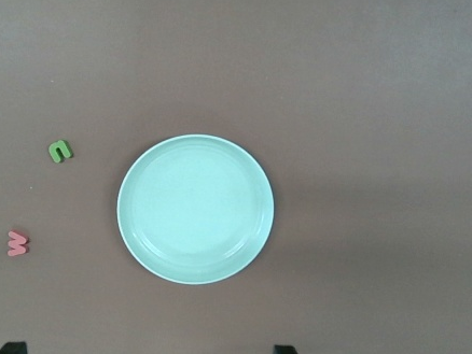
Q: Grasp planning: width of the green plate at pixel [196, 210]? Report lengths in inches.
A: Looks like 7.9 inches.
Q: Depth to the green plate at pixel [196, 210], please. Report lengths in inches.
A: Around 21.6 inches.
